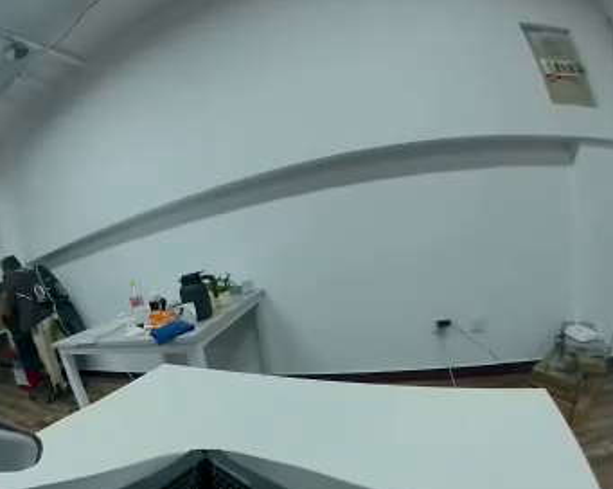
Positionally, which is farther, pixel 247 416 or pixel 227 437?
pixel 247 416

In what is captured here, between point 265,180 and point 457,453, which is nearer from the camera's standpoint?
point 457,453

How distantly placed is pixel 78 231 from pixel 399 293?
271.2 cm

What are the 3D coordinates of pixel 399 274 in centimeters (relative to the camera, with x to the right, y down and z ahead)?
(55.4, 15.8, 166.6)

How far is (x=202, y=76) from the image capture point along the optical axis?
1.756 meters

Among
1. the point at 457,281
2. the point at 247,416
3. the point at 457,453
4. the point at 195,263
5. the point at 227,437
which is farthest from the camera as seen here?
the point at 195,263

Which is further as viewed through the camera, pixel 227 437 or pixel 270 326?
pixel 270 326

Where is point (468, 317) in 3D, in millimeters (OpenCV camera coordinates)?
(999, 379, 1612)

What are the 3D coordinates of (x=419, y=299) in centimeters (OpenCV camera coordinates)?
(68.6, 29.8, 165.4)

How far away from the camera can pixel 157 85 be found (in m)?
1.818

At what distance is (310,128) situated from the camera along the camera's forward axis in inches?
65.33

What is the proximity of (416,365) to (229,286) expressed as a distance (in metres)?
1.279

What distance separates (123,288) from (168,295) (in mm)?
508

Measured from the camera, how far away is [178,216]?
1.857 meters

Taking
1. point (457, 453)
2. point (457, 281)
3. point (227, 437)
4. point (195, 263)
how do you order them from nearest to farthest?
point (457, 453)
point (227, 437)
point (457, 281)
point (195, 263)

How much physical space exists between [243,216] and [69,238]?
185.2 centimetres

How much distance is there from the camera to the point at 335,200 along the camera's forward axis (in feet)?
5.592

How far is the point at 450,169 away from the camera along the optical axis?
1.599 metres

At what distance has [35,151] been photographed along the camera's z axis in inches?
82.64

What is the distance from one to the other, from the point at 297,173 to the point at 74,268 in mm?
2301

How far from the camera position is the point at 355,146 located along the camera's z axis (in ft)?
5.322

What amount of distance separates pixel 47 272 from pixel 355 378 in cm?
309.0

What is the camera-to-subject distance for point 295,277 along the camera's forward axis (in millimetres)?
1756
